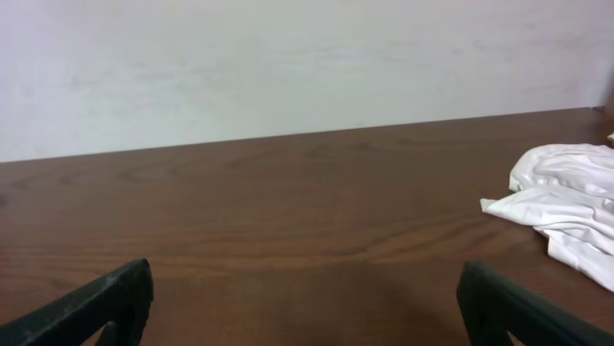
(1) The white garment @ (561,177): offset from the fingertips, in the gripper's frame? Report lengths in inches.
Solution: right 12.1 in / down 3.5 in / forward 10.4 in
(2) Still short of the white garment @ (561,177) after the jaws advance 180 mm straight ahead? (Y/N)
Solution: Y
